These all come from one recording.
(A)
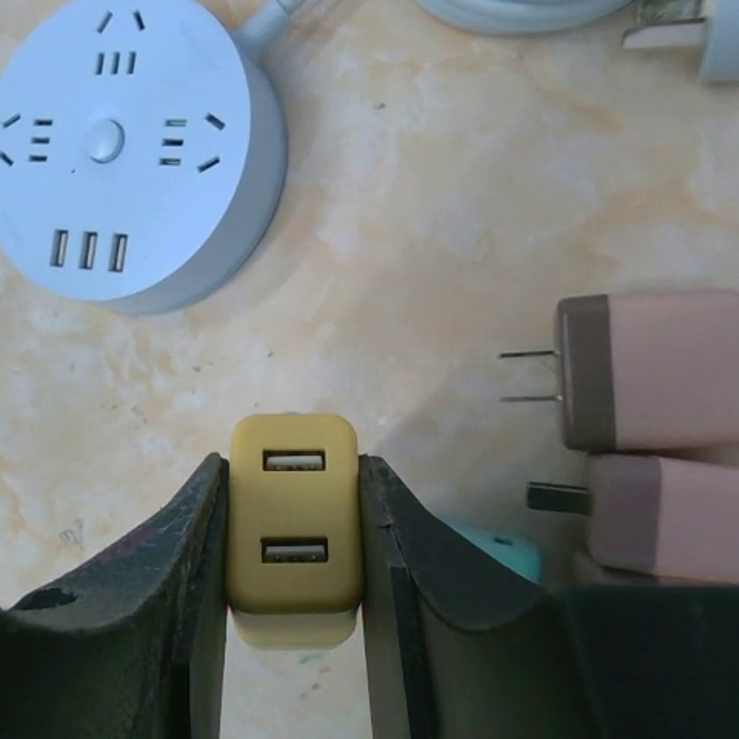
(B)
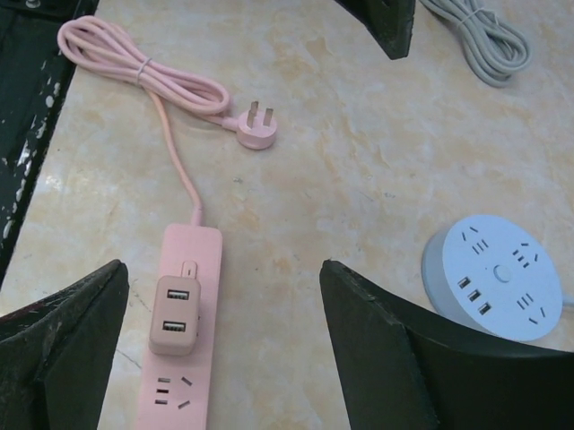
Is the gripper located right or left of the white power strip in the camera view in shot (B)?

left

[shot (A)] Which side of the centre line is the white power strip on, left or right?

left

